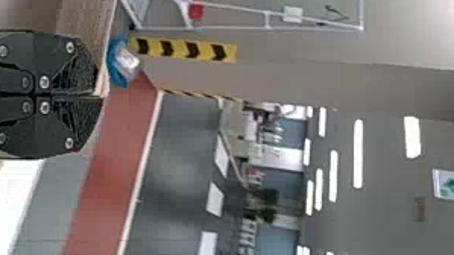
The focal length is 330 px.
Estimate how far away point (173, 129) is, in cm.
386.3
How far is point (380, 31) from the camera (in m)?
2.15
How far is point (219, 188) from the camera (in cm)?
746.7
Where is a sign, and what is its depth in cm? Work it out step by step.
Position in the image: (450, 181)
Opposite edges: (451, 172), (451, 199)
Apparent size = 199 - 172 = 27 px
Physical size ≈ 21.0 cm
Depth = focal length · physical size / apparent size = 330 · 21.0 / 27 = 256.7 cm
